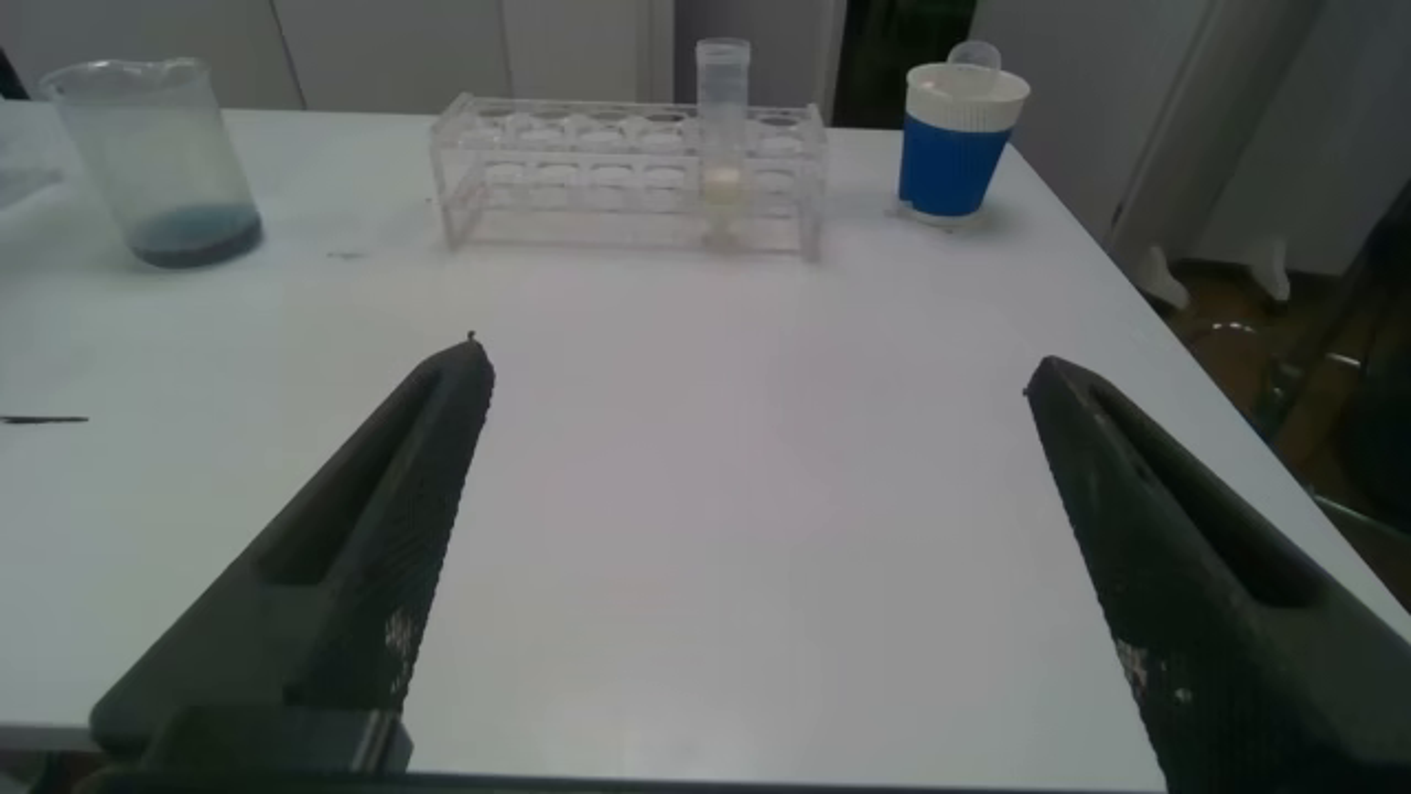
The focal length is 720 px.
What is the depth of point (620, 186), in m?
0.446
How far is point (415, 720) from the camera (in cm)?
22.8
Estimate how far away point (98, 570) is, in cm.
26.7
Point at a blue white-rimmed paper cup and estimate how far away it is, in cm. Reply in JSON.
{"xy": [957, 129], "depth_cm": 45.4}
